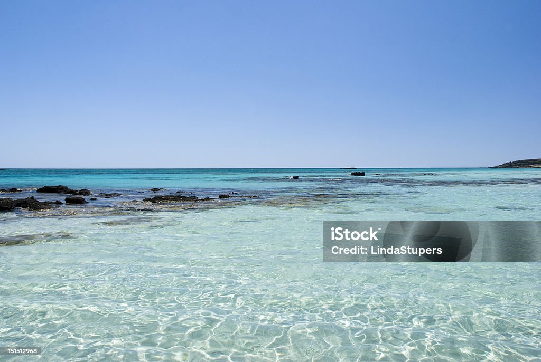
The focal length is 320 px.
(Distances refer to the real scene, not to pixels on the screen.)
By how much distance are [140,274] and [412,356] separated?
5.81 m

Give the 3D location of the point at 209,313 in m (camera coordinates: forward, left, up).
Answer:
(5.48, 1.06, -2.30)

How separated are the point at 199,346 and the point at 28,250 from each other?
7.79m

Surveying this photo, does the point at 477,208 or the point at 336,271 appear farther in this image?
the point at 477,208

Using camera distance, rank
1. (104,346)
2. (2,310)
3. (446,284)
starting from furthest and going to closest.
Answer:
(446,284), (2,310), (104,346)

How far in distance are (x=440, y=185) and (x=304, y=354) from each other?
42.7 m

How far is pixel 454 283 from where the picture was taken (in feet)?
22.0

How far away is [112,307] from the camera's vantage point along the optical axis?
5.62m

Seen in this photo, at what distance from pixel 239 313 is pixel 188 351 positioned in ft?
3.99

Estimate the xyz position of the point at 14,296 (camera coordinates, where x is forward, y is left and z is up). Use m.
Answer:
(6.05, 4.90, -2.21)

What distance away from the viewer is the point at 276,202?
885 inches

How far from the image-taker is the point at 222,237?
37.2 feet

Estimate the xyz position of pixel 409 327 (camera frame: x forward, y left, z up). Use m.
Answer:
(4.92, -2.17, -2.28)

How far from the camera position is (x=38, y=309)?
5527 mm

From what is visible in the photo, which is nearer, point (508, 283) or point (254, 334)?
point (254, 334)

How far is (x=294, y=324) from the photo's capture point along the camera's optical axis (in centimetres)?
504

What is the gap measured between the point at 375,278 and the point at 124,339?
510cm

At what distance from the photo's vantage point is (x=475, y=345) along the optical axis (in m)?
4.44

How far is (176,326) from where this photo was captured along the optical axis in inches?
198

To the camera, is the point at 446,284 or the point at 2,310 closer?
the point at 2,310

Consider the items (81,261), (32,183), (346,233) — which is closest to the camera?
(81,261)

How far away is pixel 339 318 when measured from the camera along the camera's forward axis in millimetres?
5277

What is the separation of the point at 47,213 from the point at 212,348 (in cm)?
1698
